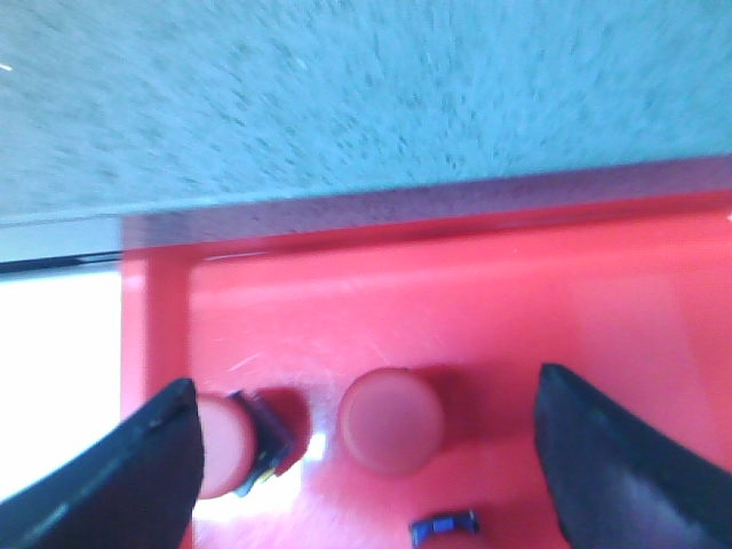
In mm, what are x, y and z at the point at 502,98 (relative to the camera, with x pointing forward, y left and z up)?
(206, -51, 59)

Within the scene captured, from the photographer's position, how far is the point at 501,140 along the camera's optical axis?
0.202 metres

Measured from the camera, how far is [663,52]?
0.208m

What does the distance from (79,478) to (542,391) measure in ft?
0.268

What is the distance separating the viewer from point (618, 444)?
0.276 ft

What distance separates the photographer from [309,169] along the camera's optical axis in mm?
202

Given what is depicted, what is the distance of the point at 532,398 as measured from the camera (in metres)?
0.269

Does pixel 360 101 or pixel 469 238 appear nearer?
pixel 360 101

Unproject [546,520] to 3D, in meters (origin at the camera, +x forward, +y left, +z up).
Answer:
(0.257, -0.083, -0.117)

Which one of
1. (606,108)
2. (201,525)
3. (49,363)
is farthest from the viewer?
(49,363)

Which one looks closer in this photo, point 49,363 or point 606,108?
point 606,108

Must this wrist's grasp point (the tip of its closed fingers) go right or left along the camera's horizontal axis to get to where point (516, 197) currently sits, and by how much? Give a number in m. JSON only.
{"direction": "right", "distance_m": 0.057}

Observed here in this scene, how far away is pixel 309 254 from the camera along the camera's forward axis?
290 millimetres

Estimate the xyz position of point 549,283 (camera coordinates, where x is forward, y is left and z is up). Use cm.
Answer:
(28.2, -9.3, -1.1)

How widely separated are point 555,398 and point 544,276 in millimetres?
187

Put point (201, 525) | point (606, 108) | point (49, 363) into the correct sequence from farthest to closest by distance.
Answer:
point (49, 363) > point (201, 525) > point (606, 108)

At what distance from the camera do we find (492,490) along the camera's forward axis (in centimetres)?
26.1

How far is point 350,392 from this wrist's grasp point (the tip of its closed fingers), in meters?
0.087

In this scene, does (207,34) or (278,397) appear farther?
(278,397)

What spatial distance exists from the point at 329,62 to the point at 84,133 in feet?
0.309

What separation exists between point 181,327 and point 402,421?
0.447ft

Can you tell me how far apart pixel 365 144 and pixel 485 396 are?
139 mm

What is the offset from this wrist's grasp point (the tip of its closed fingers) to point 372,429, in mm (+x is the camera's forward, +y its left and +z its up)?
(81, 0, -27)

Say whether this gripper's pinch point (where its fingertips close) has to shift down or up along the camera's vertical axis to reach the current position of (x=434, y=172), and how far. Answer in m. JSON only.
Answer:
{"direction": "up", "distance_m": 0.064}

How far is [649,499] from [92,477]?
7.5 centimetres

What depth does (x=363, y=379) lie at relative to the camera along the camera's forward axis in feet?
0.665

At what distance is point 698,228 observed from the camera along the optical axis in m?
0.285
